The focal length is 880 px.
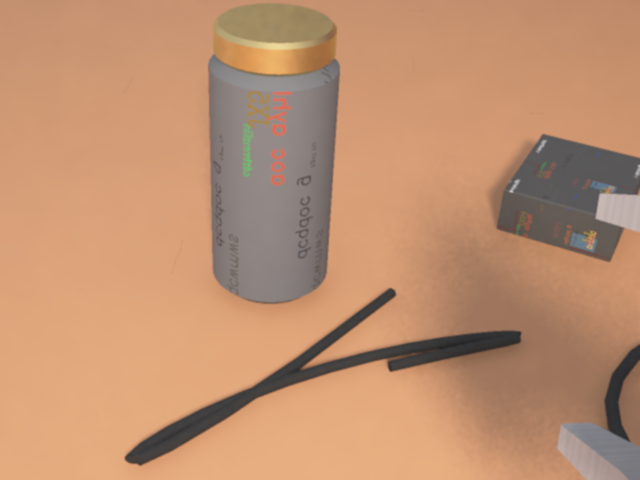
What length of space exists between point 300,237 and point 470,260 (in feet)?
0.377

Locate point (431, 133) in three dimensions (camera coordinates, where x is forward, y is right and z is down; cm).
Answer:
(62.1, 7.8, -7.5)

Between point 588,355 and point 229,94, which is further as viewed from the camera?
point 588,355

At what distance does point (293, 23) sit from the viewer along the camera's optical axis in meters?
0.392

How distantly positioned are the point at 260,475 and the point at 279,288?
0.108 metres

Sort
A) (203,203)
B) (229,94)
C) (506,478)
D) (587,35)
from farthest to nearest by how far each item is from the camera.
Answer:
(587,35), (203,203), (229,94), (506,478)

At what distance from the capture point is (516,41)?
30.82 inches

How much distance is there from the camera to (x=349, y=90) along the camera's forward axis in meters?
0.676

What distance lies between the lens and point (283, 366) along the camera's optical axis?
402mm

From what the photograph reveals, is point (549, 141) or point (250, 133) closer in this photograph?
point (250, 133)

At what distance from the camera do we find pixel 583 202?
49.5 centimetres

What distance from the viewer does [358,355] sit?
41.0 centimetres

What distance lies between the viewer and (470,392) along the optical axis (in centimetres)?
40.1

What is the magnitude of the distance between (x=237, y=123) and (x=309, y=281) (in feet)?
0.311

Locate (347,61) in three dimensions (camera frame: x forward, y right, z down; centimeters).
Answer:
(72.4, 2.3, -14.6)

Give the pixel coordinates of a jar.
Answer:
(272, 149)

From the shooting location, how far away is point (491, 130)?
0.629 m

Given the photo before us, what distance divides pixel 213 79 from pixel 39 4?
48.2 cm
